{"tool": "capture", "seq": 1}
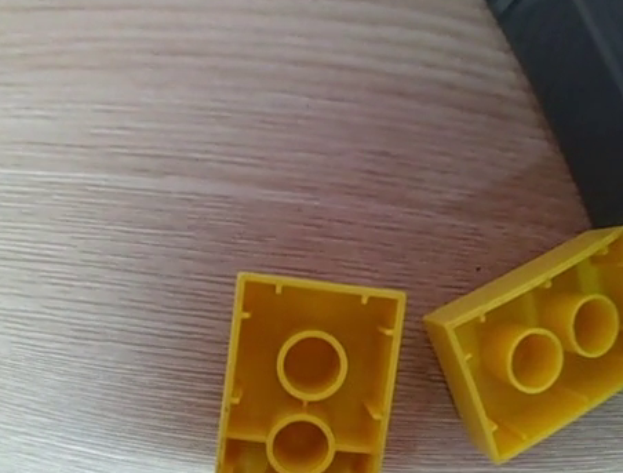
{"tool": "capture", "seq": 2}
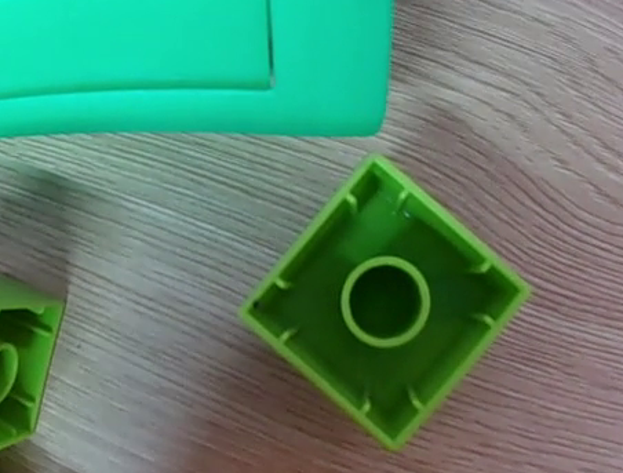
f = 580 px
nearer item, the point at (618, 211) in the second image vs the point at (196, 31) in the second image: the point at (196, 31) in the second image
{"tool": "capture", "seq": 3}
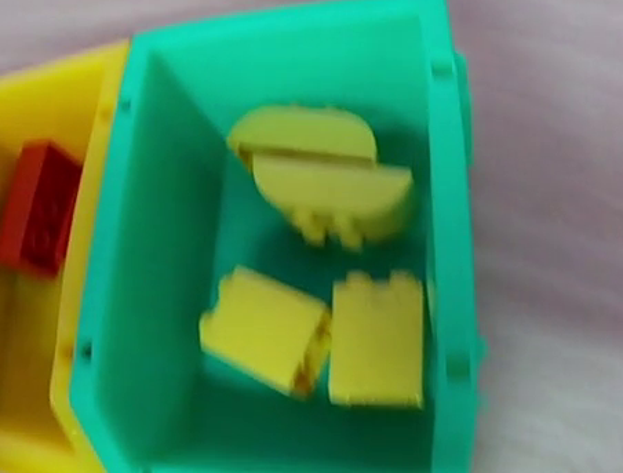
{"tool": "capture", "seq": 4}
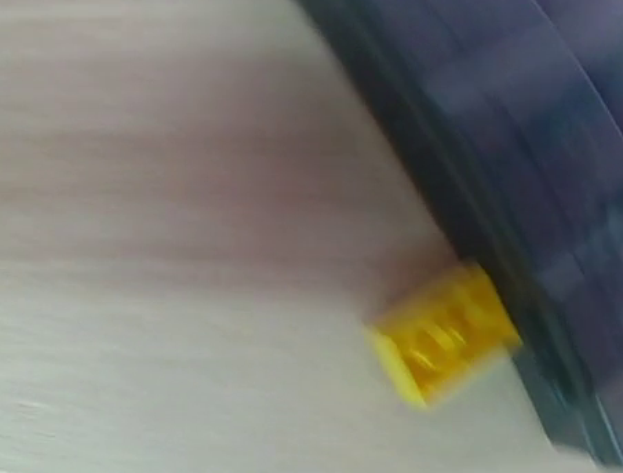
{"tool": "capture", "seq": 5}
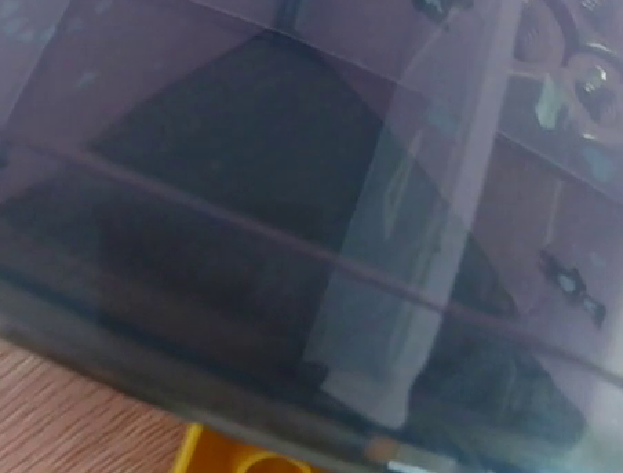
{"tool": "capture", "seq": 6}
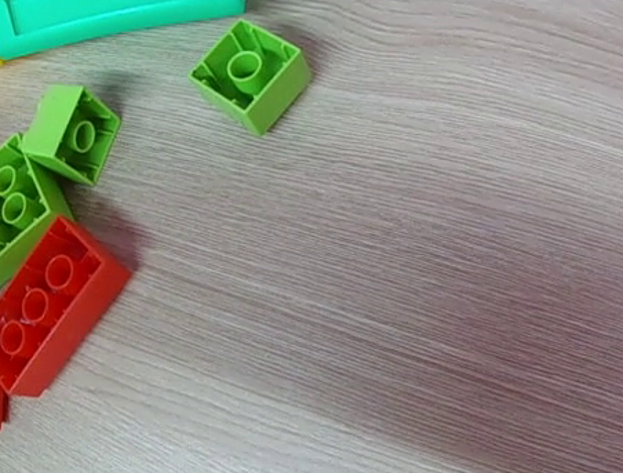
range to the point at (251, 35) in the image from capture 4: 9.5 inches
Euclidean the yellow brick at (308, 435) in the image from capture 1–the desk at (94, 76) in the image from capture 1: 3.8 inches
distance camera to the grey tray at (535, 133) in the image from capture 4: 7.3 inches
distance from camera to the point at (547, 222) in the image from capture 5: 2.2 inches
